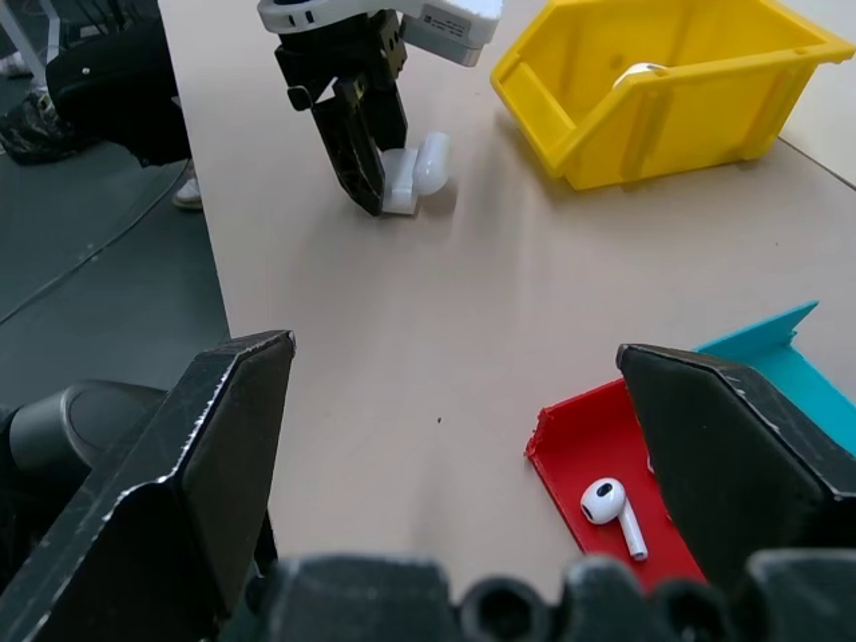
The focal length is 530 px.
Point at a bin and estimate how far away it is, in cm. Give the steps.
Location: (669, 109)
Edge pixels: (498, 95), (800, 95)
Size in the image = 800 - 498 = 302 px
True size ≈ 17.7 cm
Distance = focal length · true size / size in the image = 530 · 17.7 / 302 = 31.1 cm
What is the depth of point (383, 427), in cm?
23.0
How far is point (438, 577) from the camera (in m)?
0.05
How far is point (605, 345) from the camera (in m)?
0.25
